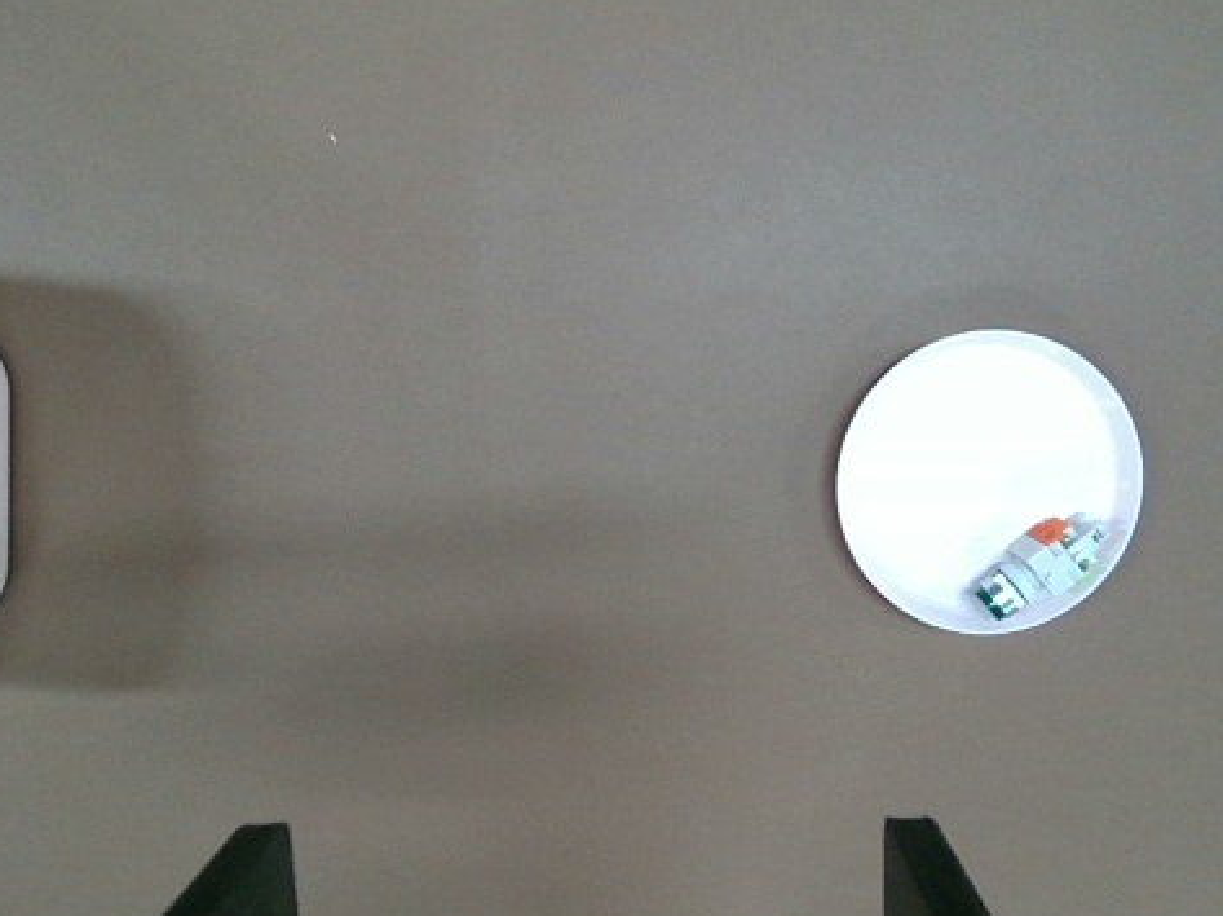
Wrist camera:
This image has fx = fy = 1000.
Can you estimate how wide the white plate at pixel 991,433 actually is? Answer in inches. Format: JSON
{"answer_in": 7.2}
